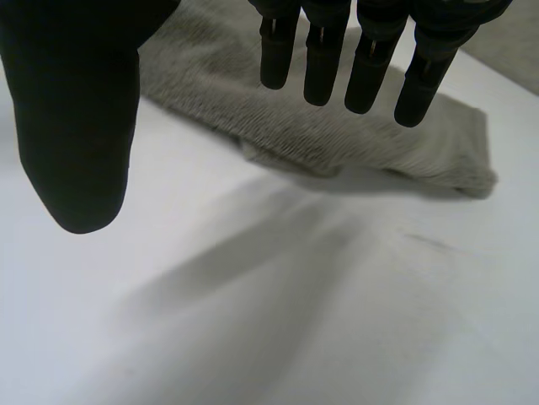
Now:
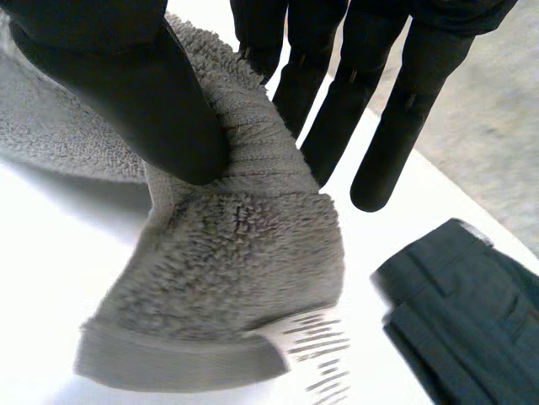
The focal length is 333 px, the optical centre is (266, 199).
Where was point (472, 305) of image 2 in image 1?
out of view
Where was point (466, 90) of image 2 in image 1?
out of view
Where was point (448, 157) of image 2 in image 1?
out of view
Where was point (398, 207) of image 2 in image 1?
out of view
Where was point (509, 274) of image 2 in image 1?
out of view
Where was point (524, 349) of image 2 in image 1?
out of view
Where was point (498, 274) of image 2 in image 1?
out of view
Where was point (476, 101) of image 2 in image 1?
out of view
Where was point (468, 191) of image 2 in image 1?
out of view
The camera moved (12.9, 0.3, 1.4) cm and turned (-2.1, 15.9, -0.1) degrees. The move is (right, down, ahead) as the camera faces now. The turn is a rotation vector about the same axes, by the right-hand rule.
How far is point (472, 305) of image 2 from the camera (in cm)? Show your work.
Same point in image 1: out of view, so can't triangulate
Depth by eye ≈ 28.7 cm
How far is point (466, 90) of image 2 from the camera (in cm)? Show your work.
Same point in image 1: out of view, so can't triangulate
Depth by eye ≈ 54.8 cm
